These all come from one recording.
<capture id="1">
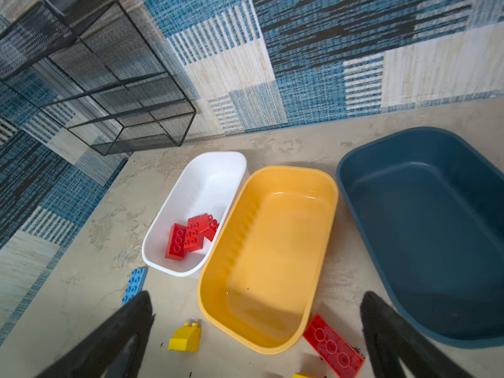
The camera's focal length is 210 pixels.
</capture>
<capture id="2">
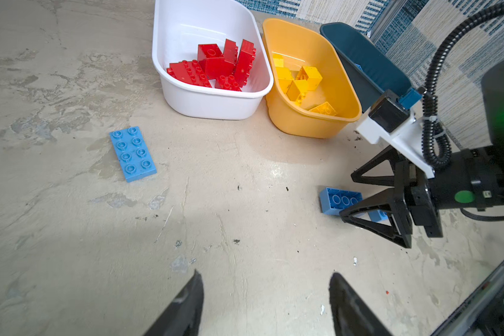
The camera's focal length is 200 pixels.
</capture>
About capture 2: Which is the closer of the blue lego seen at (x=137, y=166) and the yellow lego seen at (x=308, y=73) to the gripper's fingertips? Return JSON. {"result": "blue lego"}
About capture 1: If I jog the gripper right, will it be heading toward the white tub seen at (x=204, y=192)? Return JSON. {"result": false}
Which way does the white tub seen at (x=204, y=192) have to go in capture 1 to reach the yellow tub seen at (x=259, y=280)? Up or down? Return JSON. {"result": "down"}
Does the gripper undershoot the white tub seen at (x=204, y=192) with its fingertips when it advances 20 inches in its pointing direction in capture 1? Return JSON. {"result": false}
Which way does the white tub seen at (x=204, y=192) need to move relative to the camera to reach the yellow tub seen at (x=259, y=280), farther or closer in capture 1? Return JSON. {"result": "closer"}
